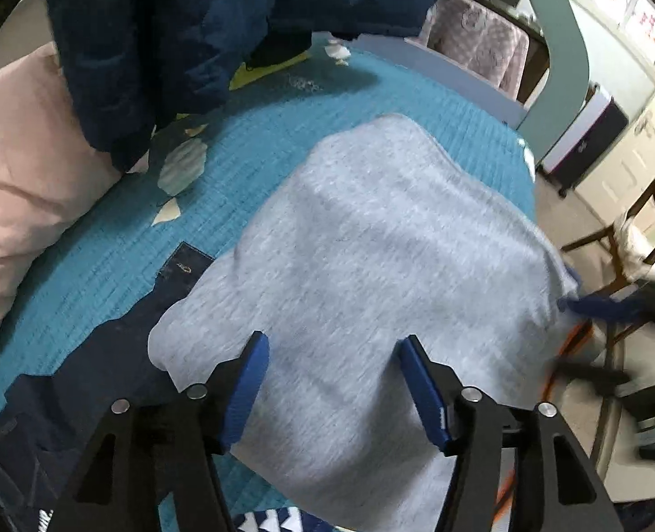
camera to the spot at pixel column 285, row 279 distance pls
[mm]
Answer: 125
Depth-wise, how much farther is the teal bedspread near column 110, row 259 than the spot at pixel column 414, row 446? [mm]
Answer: 141
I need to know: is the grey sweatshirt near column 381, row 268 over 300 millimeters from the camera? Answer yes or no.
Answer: no
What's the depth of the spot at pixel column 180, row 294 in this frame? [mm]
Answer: 235
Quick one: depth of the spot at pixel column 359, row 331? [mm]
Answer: 119
